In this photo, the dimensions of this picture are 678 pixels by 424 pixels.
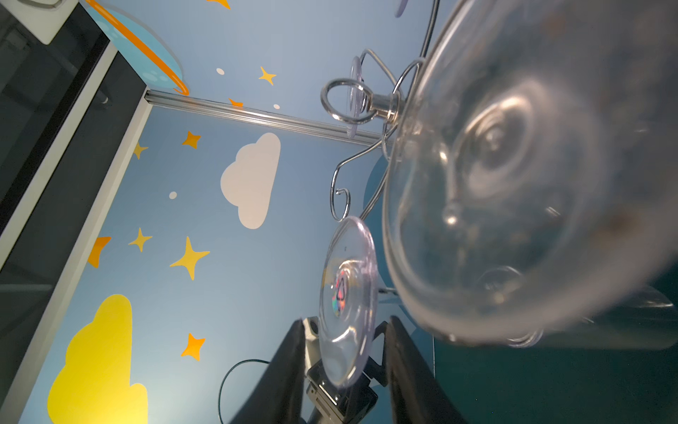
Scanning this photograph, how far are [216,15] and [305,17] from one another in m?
0.199

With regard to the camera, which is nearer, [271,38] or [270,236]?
[271,38]

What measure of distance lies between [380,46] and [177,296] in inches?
30.90

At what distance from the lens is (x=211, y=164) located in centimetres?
75.8

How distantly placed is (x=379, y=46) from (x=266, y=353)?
77.2 centimetres

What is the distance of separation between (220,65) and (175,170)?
328 mm

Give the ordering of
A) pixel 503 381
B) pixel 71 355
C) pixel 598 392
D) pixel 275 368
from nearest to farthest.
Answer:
pixel 275 368 < pixel 598 392 < pixel 503 381 < pixel 71 355

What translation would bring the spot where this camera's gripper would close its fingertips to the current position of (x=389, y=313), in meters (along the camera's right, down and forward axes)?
(0.145, 0.280, 0.613)

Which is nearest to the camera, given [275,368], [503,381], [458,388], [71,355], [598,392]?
[275,368]

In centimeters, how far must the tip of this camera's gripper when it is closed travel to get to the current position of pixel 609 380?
39.7

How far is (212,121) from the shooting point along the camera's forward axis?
804 mm

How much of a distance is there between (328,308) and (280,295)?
610mm

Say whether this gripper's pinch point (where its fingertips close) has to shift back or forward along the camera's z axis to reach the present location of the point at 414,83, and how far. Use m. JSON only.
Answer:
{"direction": "back", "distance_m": 0.018}

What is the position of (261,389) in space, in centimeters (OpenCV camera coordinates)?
(-2.1, 4.8, 6.3)

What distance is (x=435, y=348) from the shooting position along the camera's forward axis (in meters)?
0.622

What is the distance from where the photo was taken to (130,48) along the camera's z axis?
24.69 inches

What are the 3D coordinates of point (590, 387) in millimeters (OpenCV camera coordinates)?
(309, 226, 297)

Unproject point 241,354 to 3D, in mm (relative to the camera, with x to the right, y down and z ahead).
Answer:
(-258, 391, 620)

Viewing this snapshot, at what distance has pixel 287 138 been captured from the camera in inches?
32.78

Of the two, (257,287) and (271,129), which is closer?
(257,287)

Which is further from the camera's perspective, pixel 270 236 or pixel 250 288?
pixel 270 236

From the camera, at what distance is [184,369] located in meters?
0.592

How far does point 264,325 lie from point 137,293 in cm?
33.8

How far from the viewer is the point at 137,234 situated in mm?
665

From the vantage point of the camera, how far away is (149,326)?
1.991ft

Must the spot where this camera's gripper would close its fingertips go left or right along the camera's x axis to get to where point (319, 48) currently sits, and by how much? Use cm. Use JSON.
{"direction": "left", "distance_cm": 5.2}

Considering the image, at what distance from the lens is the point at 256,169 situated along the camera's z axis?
78.0cm
